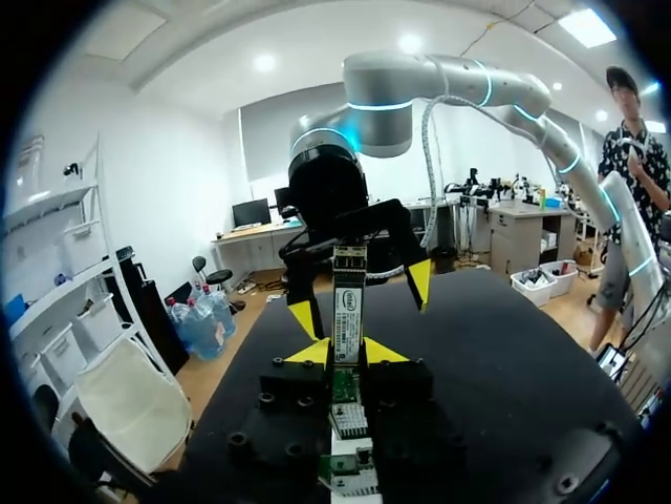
Find which of the optical module located at (348, 299) and the spot at (231, 425) lies farther from the camera.
The spot at (231, 425) is further.
The spot at (402, 161) is how far from the camera?
Somewhere near 263.2 centimetres.
In this image, which is closer: the spot at (305, 365) or the spot at (282, 131)?
The spot at (305, 365) is nearer.
